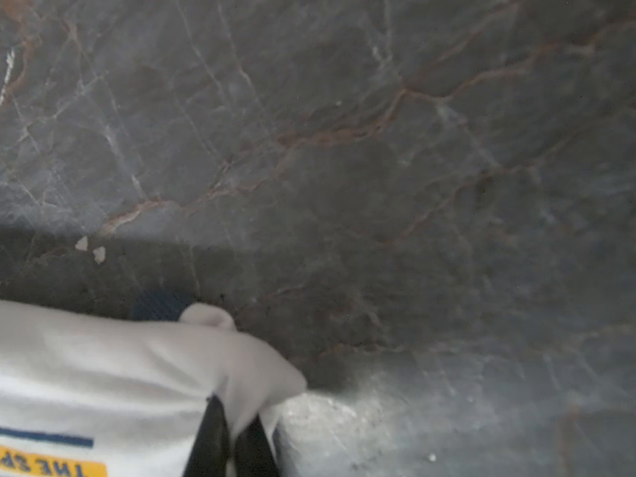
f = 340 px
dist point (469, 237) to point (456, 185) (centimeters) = 1.2
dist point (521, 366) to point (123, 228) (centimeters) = 11.2
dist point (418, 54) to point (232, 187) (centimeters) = 5.3
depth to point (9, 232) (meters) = 0.098
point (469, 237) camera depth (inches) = 3.5
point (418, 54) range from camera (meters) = 0.081
